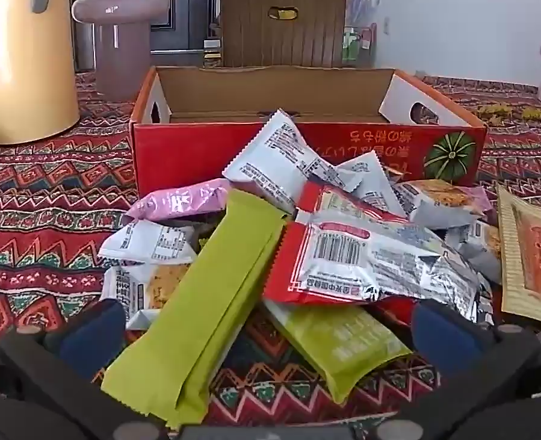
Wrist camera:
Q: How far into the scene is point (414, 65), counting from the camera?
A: Close to 1.726 meters.
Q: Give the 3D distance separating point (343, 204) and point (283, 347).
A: I'd say 0.093 meters.
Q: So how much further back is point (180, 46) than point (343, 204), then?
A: Point (180, 46) sits 4.189 meters further back.
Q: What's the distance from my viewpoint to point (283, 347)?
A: Its depth is about 0.246 meters.
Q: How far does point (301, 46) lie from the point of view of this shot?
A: The depth is 1.313 meters.
